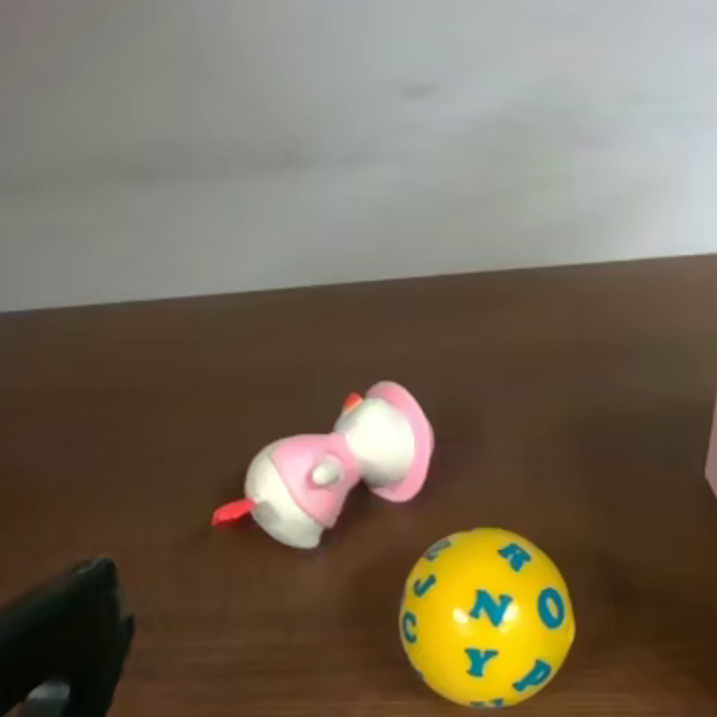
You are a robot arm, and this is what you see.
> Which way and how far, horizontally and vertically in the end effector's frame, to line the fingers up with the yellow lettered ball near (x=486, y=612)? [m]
Right: 0.016 meters, then down: 0.107 meters.
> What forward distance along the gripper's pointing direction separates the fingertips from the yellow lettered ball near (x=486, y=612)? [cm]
9.4 centimeters.
